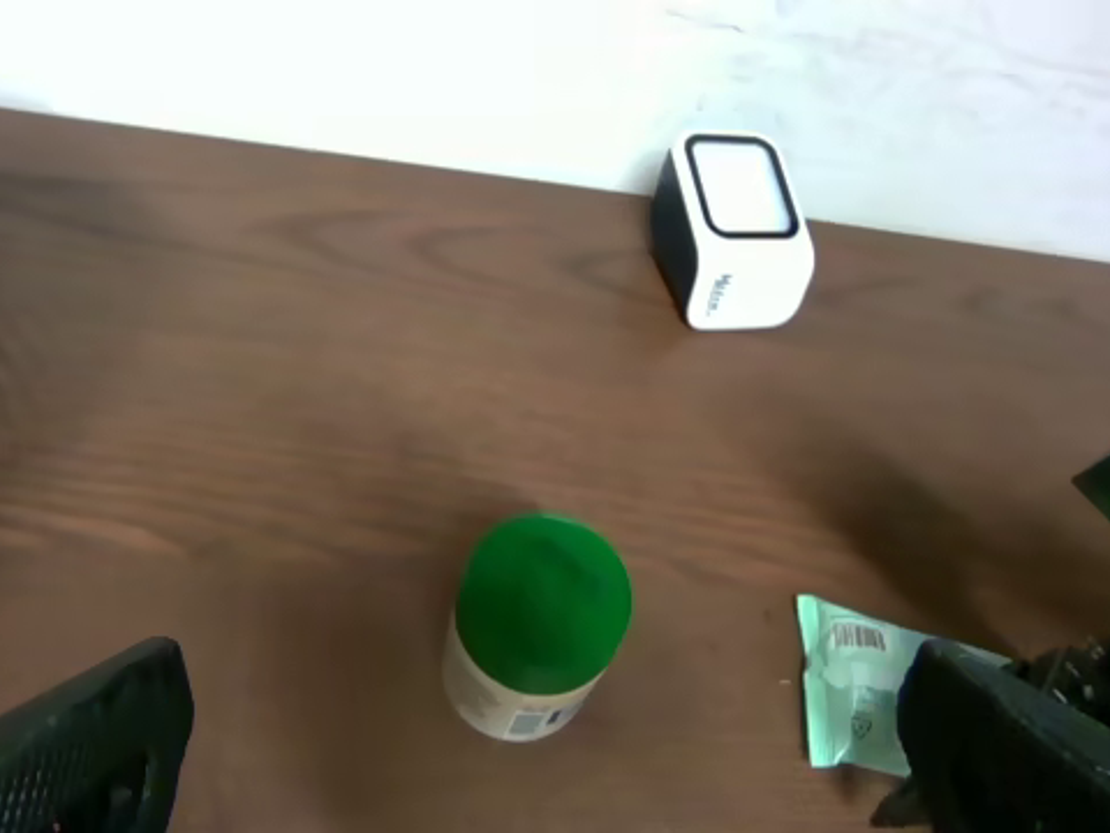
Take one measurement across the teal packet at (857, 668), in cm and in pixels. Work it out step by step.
Real span ≈ 7.0 cm
Edges: (847, 763), (864, 614)
Apparent span = √((864 − 847)² + (763 − 614)²) = 150 px
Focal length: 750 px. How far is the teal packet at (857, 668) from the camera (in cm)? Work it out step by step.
Distance = focal length × real span / apparent span = 750 × 7.0 / 150 = 35.0 cm
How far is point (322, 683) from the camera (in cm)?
32.3
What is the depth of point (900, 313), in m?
0.570
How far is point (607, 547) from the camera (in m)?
0.294
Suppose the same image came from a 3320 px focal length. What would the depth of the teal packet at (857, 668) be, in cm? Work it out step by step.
Distance = focal length × real span / apparent span = 3320 × 7.0 / 150 = 154.9 cm
